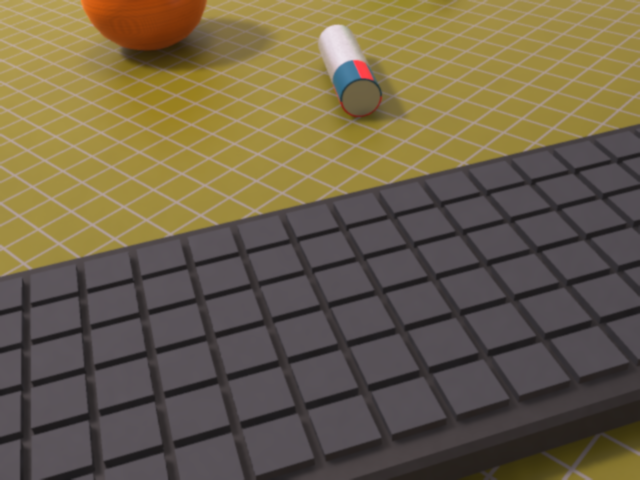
**Question:** dist the spot at pixel 323,455 to the spot at pixel 412,303 in m?
**Answer:** 0.062 m

**Question:** Report the point-to-point distance between the battery at 349,71 and the spot at pixel 275,268. Report lengths in m.
**Answer:** 0.148 m

**Question:** How far do you reckon the spot at pixel 332,441 is from the spot at pixel 352,274 in m?
**Answer:** 0.070 m

**Question:** Tell me the distance from the camera to the spot at pixel 567,164. Report lengths in m.
**Answer:** 0.308 m

**Question:** distance camera the spot at pixel 412,303
Report lengths in m.
**Answer:** 0.249 m

**Question:** Tell me the distance from the viewpoint to the battery at 349,71. Report lengths in m.
**Answer:** 0.380 m

**Question:** So how far is the spot at pixel 389,255 from the spot at pixel 567,164 in m?
**Answer:** 0.091 m

**Question:** From the camera's point of view, is the spot at pixel 323,455 or the spot at pixel 352,274 farther away?
**Answer:** The spot at pixel 352,274

